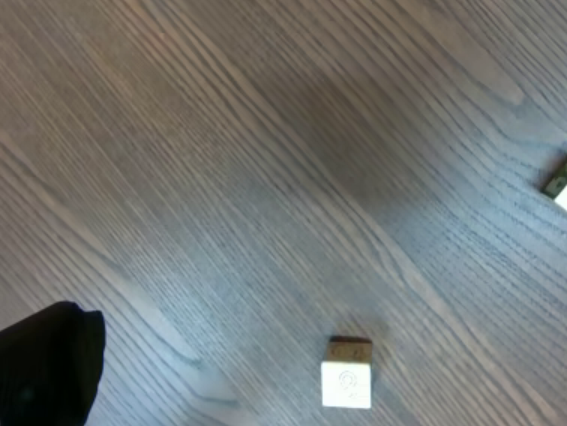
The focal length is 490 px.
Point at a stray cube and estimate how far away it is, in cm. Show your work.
Position in the image: (345, 366)
Edge pixels: (321, 373), (369, 373)
Size in pixels = 369 − 321 = 48 px
True size ≈ 3.0 cm
Distance from the camera = focal length × true size ÷ size in pixels = 490 × 3.0 ÷ 48 = 30.6 cm
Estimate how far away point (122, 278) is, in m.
0.351
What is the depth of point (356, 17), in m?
0.308
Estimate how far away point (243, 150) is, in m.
0.327
